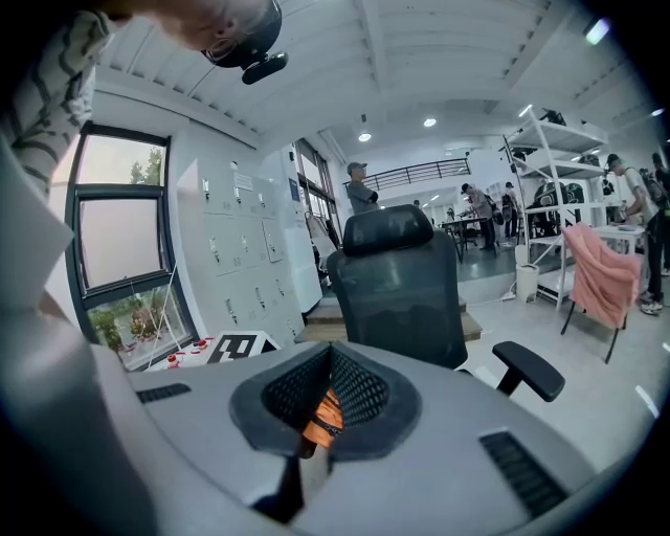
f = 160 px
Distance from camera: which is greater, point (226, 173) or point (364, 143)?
point (364, 143)
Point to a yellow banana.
not in this picture
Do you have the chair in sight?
yep
